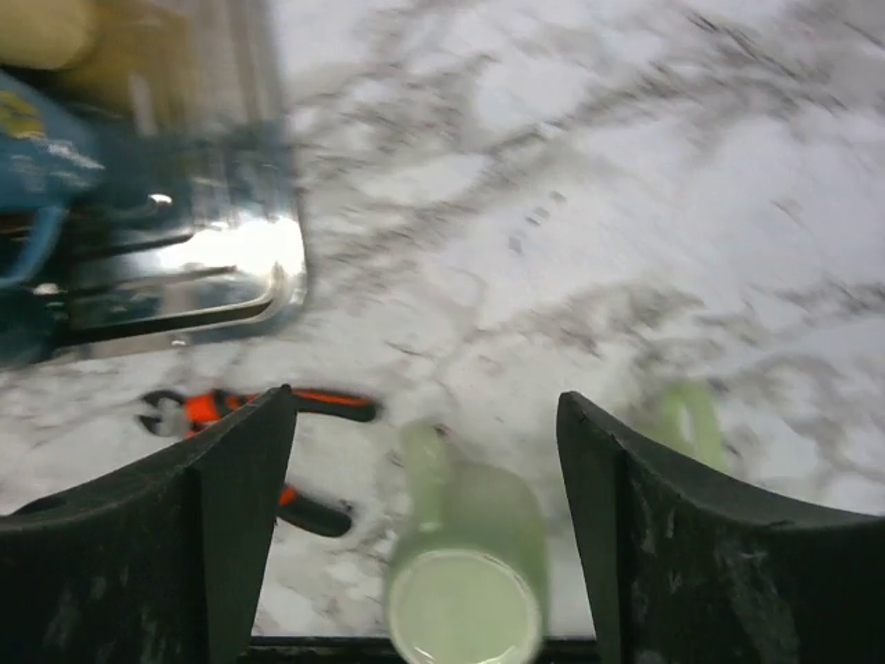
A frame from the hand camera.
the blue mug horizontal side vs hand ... left
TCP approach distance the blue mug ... 0.185 m
